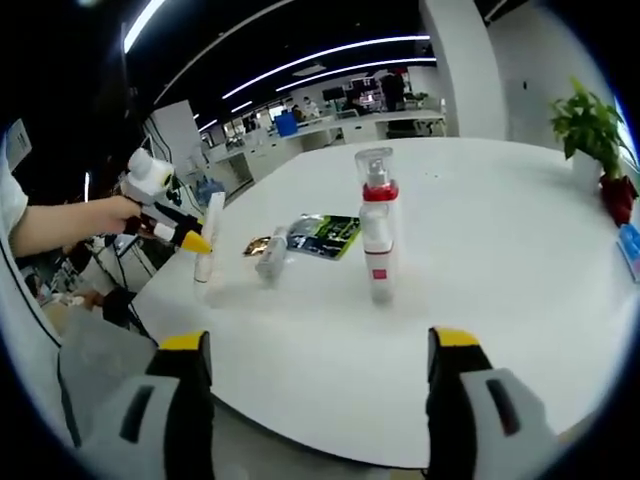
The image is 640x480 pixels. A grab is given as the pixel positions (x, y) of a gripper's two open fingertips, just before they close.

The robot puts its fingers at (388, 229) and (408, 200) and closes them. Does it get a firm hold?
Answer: No

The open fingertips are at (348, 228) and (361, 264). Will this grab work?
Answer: No

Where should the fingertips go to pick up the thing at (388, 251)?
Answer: [[352, 245], [403, 234]]

